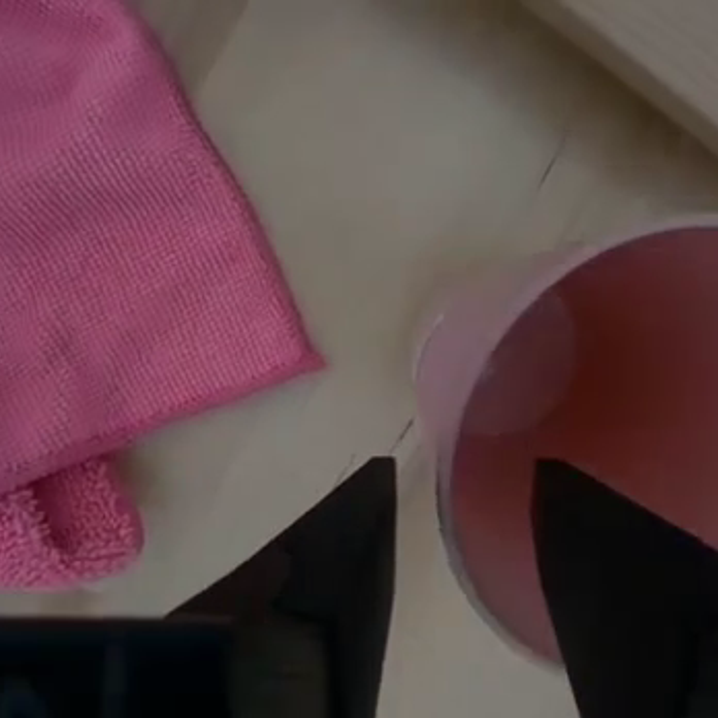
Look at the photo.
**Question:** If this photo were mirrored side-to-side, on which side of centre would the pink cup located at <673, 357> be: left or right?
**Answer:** left

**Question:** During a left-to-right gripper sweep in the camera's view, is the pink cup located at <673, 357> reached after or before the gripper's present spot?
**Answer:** after

